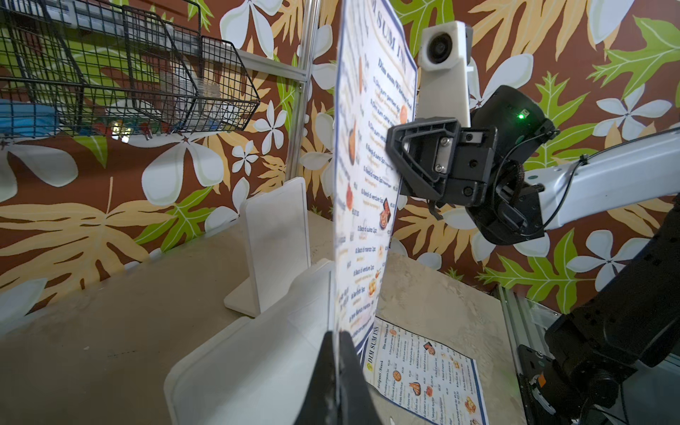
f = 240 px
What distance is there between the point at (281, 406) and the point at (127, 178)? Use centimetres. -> About 44 centimetres
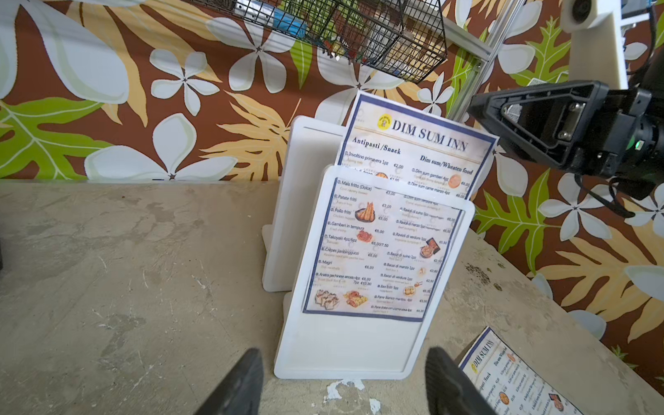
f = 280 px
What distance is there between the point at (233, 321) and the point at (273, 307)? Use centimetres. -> About 5 centimetres
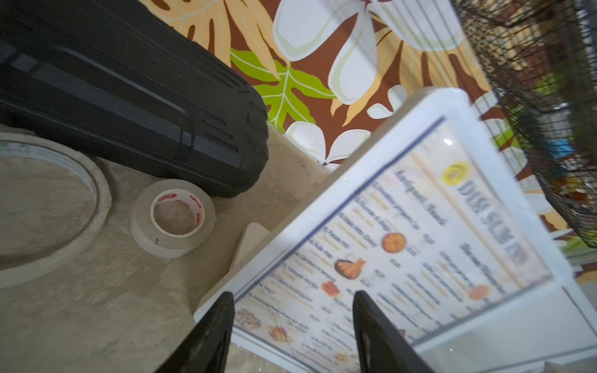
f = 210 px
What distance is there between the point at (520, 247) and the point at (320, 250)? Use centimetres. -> About 12 centimetres
